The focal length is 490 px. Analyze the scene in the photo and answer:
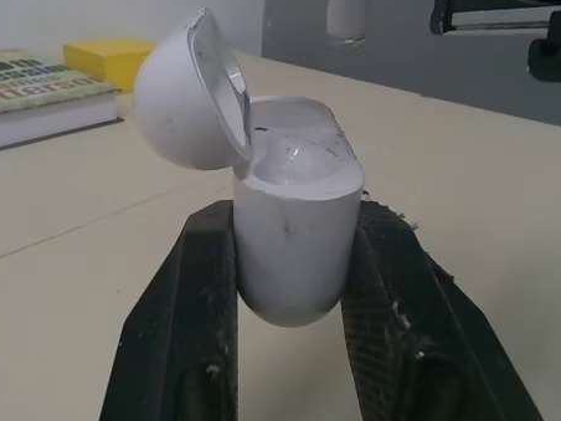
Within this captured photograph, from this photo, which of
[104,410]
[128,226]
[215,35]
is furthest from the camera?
[128,226]

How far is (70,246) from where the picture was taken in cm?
27.8

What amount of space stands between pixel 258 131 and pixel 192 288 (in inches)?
1.14

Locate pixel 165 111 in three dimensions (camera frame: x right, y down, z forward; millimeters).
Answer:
(-16, -14, 65)

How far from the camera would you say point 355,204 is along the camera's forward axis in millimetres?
76

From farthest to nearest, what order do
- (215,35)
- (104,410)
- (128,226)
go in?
(128,226)
(215,35)
(104,410)

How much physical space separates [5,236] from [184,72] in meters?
0.27

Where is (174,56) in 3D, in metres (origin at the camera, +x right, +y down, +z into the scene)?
(-0.014, -0.021, 0.064)

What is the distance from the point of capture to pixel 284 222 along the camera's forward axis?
0.07m

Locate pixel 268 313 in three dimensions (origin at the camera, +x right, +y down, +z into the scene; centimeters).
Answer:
(-0.2, 1.7, 8.2)

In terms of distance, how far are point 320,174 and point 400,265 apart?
0.058 ft

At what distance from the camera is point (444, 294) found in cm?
6.8

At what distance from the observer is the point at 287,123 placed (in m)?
0.09

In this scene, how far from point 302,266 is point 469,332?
0.98 inches

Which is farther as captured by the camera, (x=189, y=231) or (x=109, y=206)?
(x=109, y=206)

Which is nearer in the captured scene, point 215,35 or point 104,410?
point 104,410

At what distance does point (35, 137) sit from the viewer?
41.3 cm

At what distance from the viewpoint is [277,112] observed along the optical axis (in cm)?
8.9

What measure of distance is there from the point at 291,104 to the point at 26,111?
37.9cm

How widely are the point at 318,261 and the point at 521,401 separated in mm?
31

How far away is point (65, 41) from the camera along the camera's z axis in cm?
64.0

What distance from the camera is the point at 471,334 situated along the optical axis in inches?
2.57
